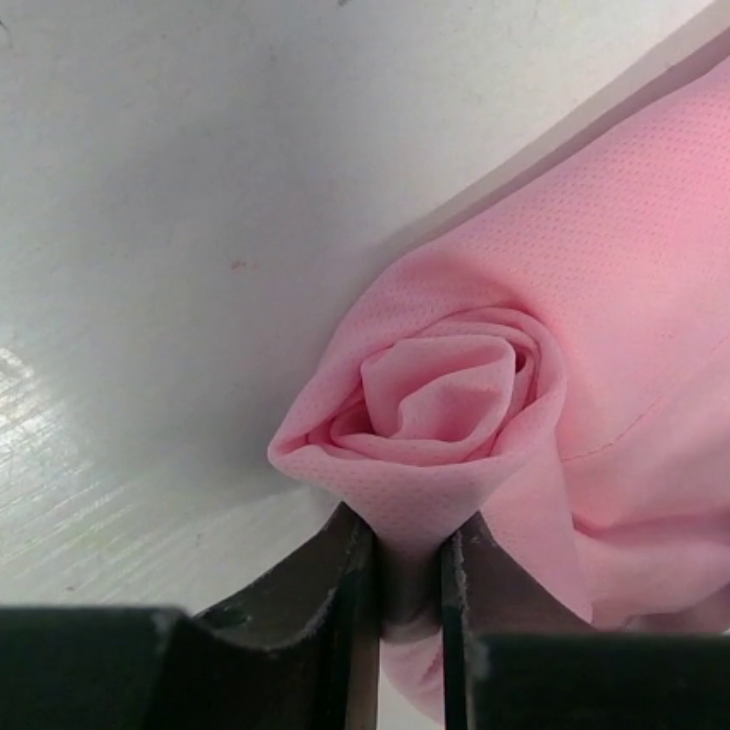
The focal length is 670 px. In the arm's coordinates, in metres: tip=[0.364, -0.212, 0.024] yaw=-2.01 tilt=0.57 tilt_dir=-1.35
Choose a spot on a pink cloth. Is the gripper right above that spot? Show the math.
Pink cloth: at (617, 365)
Spot straight below the gripper: (392, 461)
Offset right in the picture: about 0.055 m
Offset up in the picture: about 0.018 m
Picture right, in the arm's axes = (cos(yaw), sin(yaw)) = (cos(-2.01), sin(-2.01)) = (-0.425, -0.905)
Picture up, in the arm's axes = (-sin(yaw), cos(yaw)) = (0.905, -0.425)
Move = offset right * picture right + offset up * picture up = 0.055 * (-0.425, -0.905) + 0.018 * (0.905, -0.425) = (-0.007, -0.057) m
Goal = tip + move = (0.364, -0.212) + (-0.007, -0.057) = (0.357, -0.269) m
Distance to move = sqrt((-0.007)^2 + (-0.057)^2) = 0.057 m
Lined up (within 0.02 m)? 0.057 >= 0.02, so no
